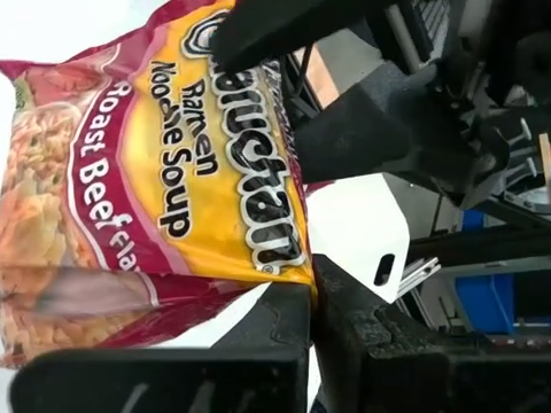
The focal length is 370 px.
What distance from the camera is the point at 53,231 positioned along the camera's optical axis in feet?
0.340

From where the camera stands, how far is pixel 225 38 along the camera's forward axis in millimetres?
90

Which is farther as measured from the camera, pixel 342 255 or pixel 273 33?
pixel 342 255

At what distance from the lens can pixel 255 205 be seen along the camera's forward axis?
0.301 feet

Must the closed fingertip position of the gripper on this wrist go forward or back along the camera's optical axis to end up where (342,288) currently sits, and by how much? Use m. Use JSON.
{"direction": "back", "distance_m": 0.029}

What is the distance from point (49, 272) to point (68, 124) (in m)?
0.046

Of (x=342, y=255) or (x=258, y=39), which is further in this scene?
(x=342, y=255)

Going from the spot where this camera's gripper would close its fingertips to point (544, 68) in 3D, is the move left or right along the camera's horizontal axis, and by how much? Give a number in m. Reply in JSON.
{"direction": "right", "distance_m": 0.073}

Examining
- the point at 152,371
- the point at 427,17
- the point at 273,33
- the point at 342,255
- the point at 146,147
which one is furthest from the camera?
the point at 427,17

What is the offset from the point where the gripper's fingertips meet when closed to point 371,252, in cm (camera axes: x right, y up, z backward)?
(10.2, -3.4, -32.4)

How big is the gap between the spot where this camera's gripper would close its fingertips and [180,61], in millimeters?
76

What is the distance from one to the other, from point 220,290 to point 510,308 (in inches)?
96.28

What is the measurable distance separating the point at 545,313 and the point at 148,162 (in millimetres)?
2645

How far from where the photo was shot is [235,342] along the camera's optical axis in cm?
5.8

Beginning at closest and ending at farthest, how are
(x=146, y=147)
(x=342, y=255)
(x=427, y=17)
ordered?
(x=146, y=147) → (x=342, y=255) → (x=427, y=17)

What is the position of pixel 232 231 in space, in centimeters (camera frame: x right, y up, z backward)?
(-1.1, -0.6, -9.2)

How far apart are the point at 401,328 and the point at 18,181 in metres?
0.116

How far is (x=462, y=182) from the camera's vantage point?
150 mm

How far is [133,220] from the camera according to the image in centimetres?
9.8

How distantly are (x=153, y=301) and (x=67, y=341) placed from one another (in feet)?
0.104

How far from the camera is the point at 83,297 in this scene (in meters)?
0.101

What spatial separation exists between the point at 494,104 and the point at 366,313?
0.388 ft

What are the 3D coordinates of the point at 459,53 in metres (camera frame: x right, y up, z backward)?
(0.065, 0.054, -0.131)

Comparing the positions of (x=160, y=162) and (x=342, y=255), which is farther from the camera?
(x=342, y=255)

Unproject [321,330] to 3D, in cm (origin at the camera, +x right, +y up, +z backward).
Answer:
(1.1, -2.8, -8.4)

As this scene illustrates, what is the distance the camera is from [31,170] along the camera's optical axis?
0.371 feet

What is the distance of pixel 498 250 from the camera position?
1.445 ft
